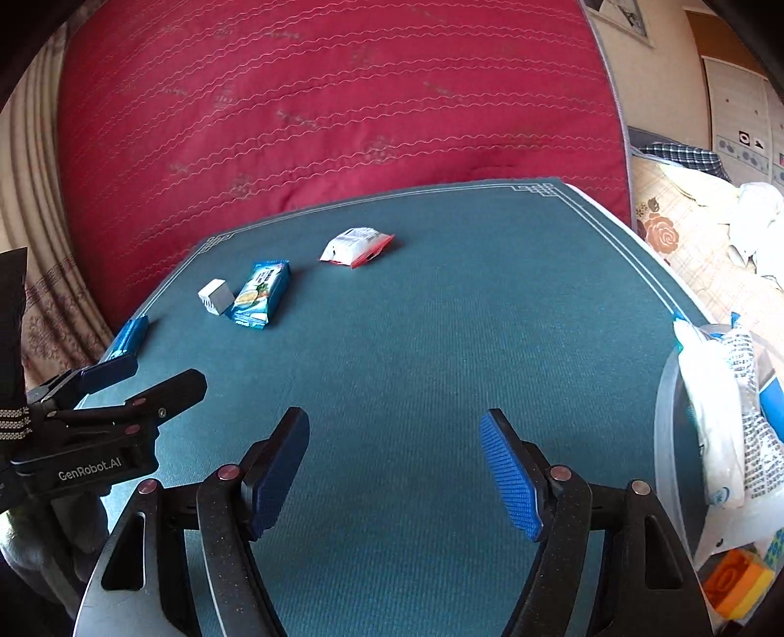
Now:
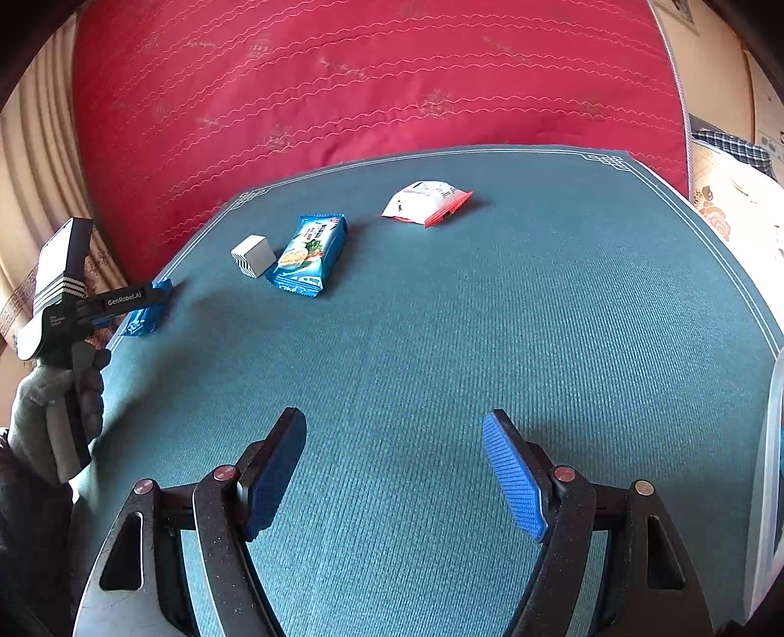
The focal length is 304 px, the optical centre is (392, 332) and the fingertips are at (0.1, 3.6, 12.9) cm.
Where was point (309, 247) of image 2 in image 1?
[258, 289]
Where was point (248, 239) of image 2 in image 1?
[212, 282]
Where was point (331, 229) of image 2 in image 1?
[277, 273]
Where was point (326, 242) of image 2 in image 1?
[272, 285]
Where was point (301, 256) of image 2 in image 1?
[252, 297]
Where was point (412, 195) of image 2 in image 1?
[343, 241]
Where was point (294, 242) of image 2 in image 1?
[248, 285]
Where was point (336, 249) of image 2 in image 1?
[280, 290]
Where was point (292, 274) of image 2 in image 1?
[245, 311]
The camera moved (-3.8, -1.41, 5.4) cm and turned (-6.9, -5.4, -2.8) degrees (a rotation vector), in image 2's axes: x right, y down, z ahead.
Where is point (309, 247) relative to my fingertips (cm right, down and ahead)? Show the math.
In image 1: (258, 289)
Lens distortion: too large to triangulate
Depth by eye ≈ 24.6 cm
Right of the camera ≈ -7.1 cm
Down from the camera ≈ -7.3 cm
From the fingertips = (right, down, depth) - fingertips = (-7.1, -7.3, 24.6) - (0.1, 3.6, 12.9) = (-7.2, -10.9, 11.7) cm
Between the fingers? no
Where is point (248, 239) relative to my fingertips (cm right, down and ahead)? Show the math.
In image 1: (212, 282)
Lens distortion: too large to triangulate
Depth by eye ≈ 27.7 cm
Right of the camera ≈ -14.8 cm
Down from the camera ≈ -9.6 cm
From the fingertips = (right, down, depth) - fingertips = (-14.8, -9.6, 27.7) - (0.1, 3.6, 12.9) = (-14.9, -13.2, 14.8) cm
Between the fingers? no
